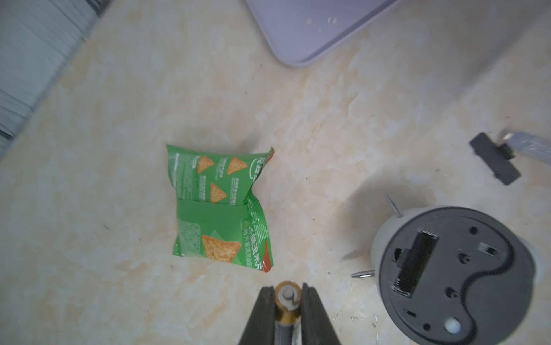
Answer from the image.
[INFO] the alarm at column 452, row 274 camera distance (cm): 15.9
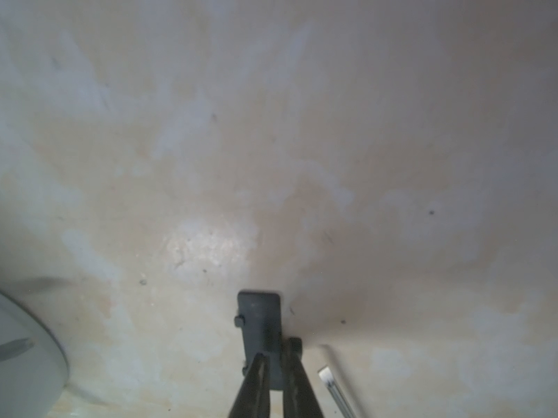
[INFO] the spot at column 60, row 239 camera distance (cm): 8.8
